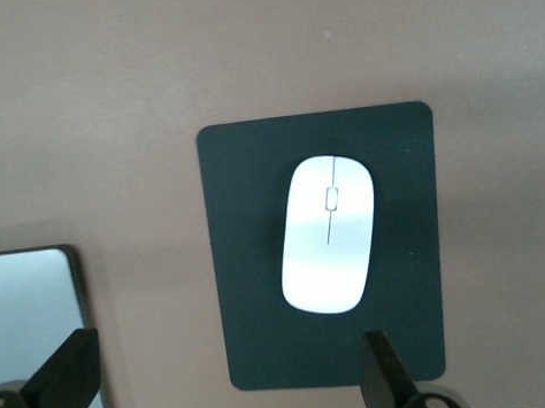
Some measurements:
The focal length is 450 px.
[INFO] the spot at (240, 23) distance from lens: 298 millimeters
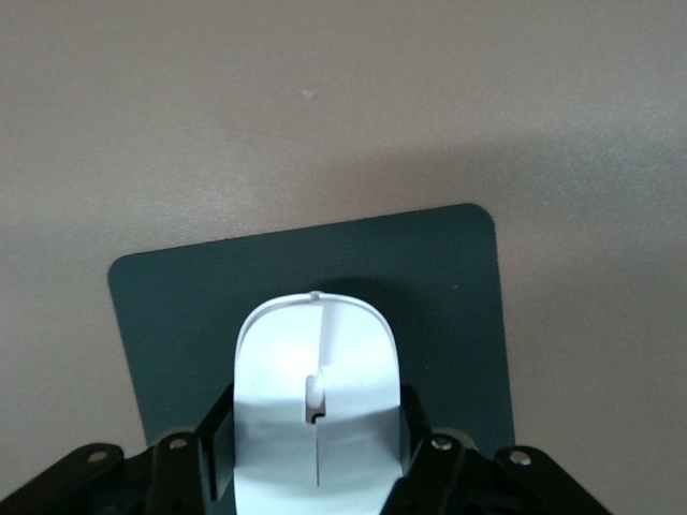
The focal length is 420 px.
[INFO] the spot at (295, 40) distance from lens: 160 millimeters
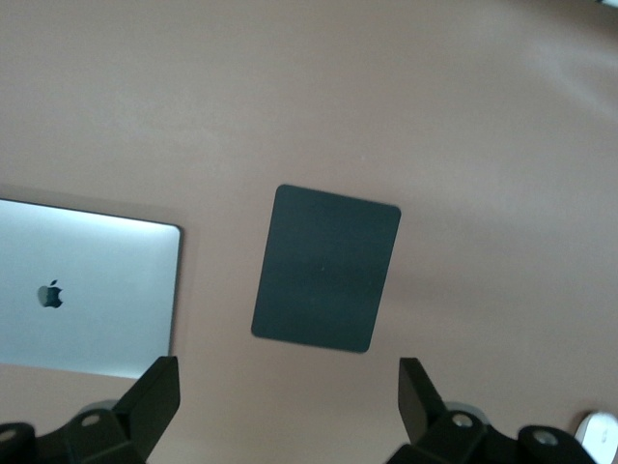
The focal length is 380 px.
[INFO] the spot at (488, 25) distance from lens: 456 millimeters
